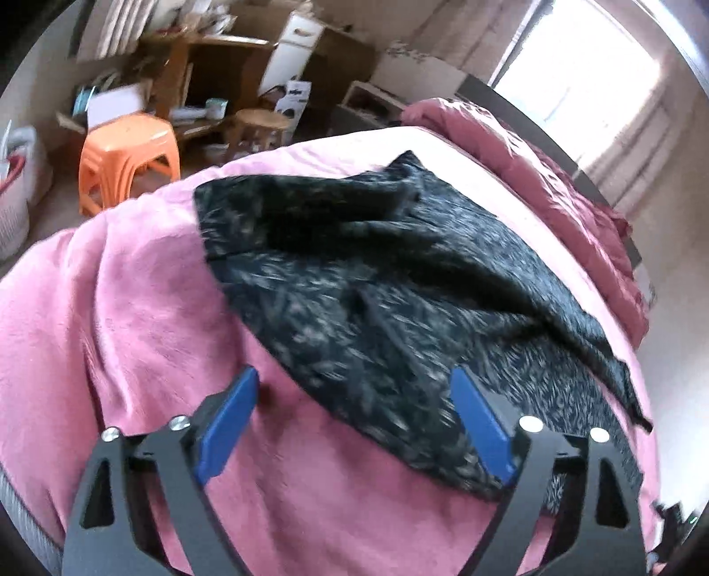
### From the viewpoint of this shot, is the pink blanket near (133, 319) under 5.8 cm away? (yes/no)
no

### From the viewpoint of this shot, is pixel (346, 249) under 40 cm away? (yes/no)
yes

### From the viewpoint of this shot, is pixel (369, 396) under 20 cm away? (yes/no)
yes

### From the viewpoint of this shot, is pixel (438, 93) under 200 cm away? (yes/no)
yes

